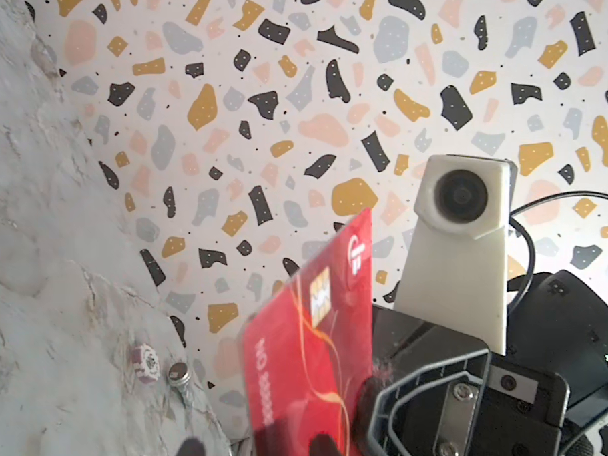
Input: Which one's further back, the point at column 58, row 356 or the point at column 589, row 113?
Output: point at column 589, row 113
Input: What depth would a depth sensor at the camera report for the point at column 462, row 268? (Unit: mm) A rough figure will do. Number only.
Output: 206
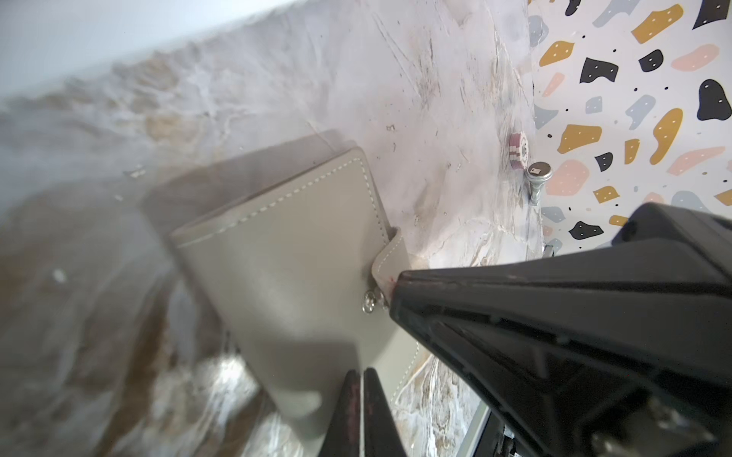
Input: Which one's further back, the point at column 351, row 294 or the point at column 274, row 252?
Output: point at column 351, row 294
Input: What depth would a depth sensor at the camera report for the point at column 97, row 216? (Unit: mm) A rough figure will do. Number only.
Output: 62
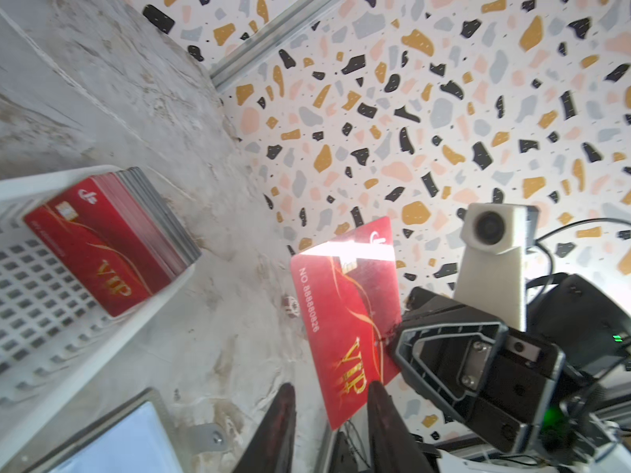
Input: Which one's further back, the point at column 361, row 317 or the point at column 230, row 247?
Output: point at column 230, row 247
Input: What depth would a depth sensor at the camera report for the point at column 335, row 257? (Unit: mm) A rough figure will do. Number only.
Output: 113
